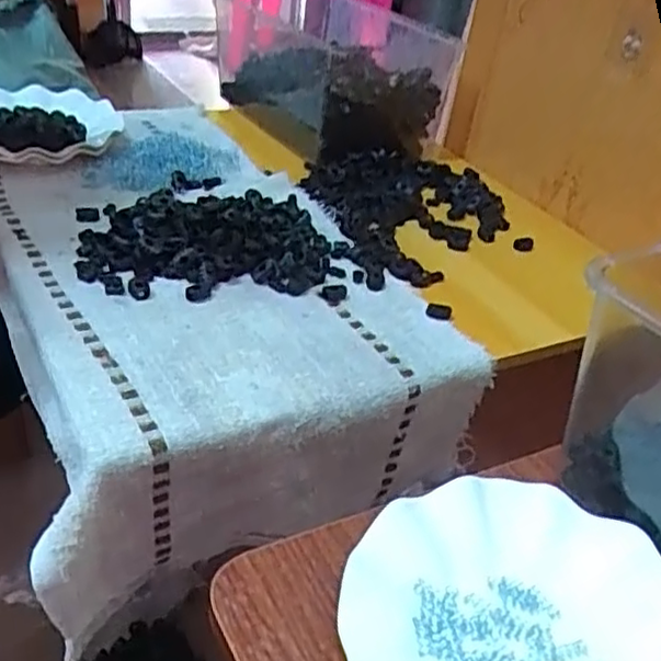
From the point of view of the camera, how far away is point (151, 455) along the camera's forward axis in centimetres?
46.7

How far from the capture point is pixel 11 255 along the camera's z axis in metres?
0.620

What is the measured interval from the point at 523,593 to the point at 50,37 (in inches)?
45.96

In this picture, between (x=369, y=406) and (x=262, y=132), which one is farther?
(x=262, y=132)

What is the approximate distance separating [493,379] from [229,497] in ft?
0.761

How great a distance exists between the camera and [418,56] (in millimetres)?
875

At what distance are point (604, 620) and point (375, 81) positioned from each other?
65.8 centimetres

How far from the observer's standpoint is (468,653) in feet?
1.122

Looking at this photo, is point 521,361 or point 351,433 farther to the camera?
point 521,361

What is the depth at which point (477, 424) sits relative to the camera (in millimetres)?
640

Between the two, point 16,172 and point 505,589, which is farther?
point 16,172

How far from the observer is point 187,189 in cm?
74.0

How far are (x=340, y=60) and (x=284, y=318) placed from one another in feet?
1.188

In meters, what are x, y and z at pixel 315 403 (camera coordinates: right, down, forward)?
(-0.011, 0.053, 0.520)

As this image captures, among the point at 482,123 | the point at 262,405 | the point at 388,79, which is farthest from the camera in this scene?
the point at 482,123

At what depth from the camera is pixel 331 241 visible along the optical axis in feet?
2.259

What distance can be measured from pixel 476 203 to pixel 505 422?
279 mm

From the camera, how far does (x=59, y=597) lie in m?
0.455

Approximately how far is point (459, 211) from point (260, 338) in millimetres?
328

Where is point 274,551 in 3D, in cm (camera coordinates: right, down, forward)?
(-2.9, 11.6, 38.0)

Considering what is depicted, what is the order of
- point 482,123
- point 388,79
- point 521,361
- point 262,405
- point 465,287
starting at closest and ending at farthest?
1. point 262,405
2. point 521,361
3. point 465,287
4. point 388,79
5. point 482,123

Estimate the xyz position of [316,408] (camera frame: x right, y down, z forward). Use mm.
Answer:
(-10, 56, 519)

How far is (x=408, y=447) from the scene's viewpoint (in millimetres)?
601
